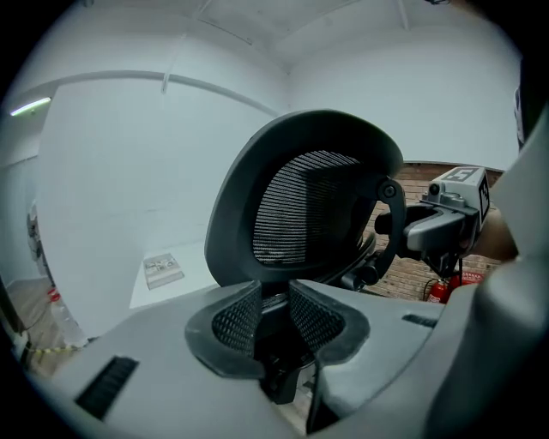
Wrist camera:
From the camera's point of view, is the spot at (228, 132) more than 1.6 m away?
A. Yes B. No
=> B
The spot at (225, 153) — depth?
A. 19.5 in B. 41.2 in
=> B
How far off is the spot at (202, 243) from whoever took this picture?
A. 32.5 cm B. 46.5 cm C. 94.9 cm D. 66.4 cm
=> C
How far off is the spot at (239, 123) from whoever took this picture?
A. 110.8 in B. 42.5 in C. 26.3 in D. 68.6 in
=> B
